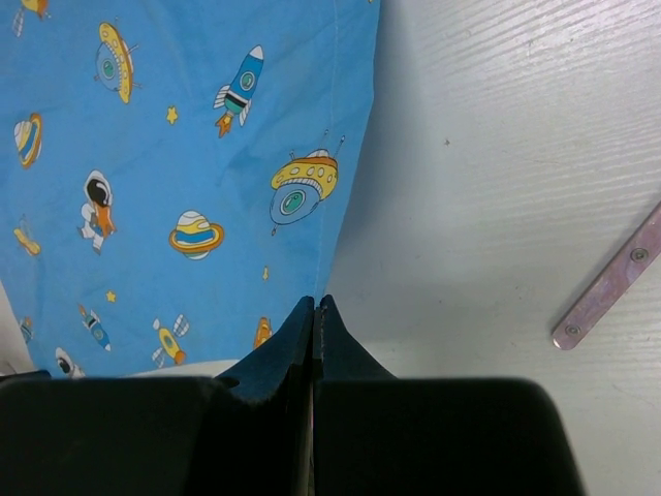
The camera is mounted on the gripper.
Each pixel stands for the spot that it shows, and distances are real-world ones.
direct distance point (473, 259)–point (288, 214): 111 mm
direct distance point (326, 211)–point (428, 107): 78 mm
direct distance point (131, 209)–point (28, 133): 147 mm
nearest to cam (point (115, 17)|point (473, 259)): point (473, 259)
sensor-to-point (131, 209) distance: 327 mm
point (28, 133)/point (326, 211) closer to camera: point (326, 211)
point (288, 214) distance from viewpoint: 251 mm
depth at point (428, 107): 209 mm
